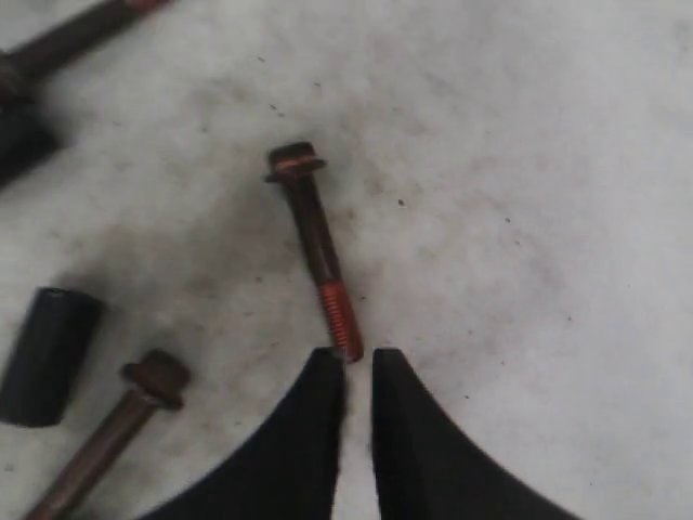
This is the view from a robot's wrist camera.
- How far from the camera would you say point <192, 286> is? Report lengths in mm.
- roughly 168 mm
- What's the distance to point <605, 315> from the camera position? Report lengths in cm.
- roughly 21.0 cm
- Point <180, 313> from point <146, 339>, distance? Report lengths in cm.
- roughly 1.2 cm
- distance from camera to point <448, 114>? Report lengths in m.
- roughly 0.202 m
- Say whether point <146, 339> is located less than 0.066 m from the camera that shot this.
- no
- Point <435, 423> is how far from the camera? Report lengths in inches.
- roughly 3.3 in
